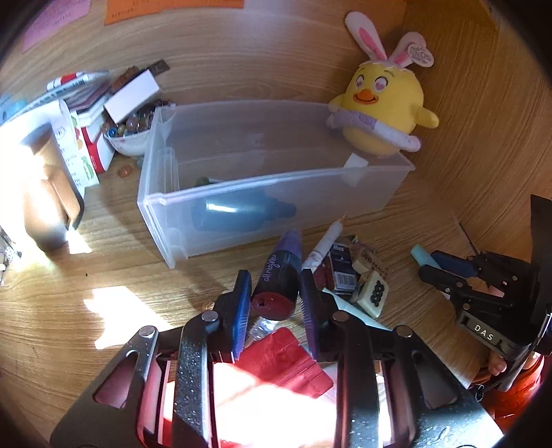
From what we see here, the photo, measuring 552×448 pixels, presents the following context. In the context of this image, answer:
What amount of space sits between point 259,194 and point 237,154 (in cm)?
16.1

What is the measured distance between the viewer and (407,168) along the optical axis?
0.610ft

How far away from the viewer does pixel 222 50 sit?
0.230 m

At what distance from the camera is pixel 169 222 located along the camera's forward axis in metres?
0.121

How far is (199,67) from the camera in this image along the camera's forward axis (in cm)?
23.9

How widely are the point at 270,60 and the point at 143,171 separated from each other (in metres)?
0.287

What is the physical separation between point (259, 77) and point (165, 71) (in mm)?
152

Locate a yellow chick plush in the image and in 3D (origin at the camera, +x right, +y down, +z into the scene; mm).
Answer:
(383, 110), at (160, -167, 253)

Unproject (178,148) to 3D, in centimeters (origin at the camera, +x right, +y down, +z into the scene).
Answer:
(-12.2, -9.4, 23.6)

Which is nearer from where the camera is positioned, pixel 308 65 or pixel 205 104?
pixel 205 104

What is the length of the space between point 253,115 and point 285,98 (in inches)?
5.35

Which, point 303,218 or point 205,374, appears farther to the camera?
point 303,218

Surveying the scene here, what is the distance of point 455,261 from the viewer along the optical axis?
6.16 inches

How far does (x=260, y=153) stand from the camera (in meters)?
0.280

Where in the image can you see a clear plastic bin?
(376, 179)

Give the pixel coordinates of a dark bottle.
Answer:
[238,214]

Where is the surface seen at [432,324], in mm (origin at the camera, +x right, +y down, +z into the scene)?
(156, 102, 150)

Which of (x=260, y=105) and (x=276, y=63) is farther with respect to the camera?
(x=276, y=63)

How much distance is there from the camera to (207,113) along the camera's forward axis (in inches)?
8.48

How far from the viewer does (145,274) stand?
0.490 ft
